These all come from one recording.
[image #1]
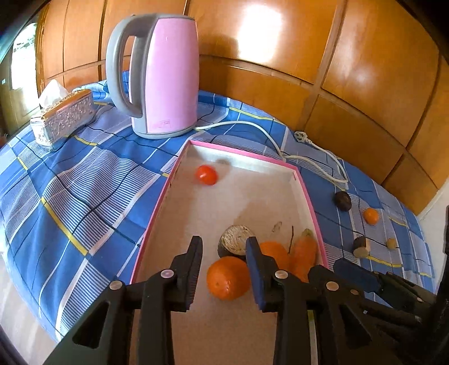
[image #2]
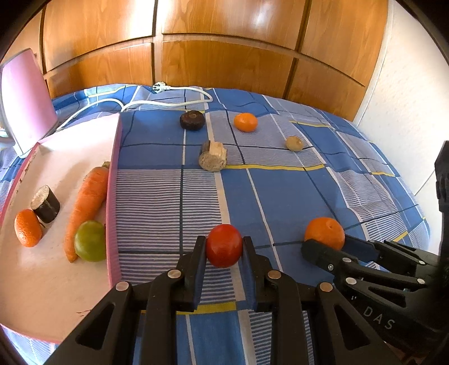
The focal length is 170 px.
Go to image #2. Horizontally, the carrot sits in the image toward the left.
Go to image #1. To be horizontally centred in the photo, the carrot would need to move left.
